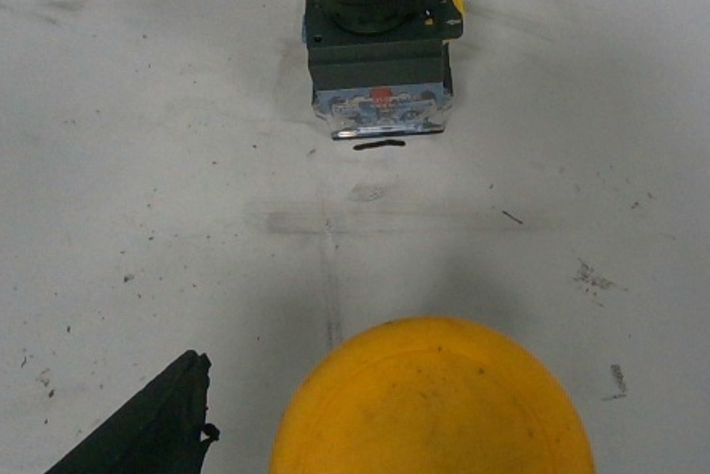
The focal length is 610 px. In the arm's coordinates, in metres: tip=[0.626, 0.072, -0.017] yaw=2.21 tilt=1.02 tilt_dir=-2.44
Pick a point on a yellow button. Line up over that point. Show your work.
Yellow button: pixel (433, 447)
Spot straight below the gripper: (436, 352)
Error right in the picture ≈ 0.000 m
Error up in the picture ≈ -0.017 m
Picture right, in the arm's axes = (cos(yaw), sin(yaw)) = (cos(2.21), sin(2.21)) = (-0.597, 0.803)
Picture up, in the arm's axes = (-sin(yaw), cos(yaw)) = (-0.803, -0.597)
Move = error right × picture right + error up × picture up = 0.000 × (-0.597, 0.803) + (-0.017) × (-0.803, -0.597) = (0.014, 0.010) m
Goal = tip + move = (0.626, 0.072) + (0.014, 0.010) = (0.640, 0.082) m
Distance to move = √(0.014² + 0.010²) = 0.017 m
Lined up before moving (within 0.02 m)? 0.017 < 0.02, so yes
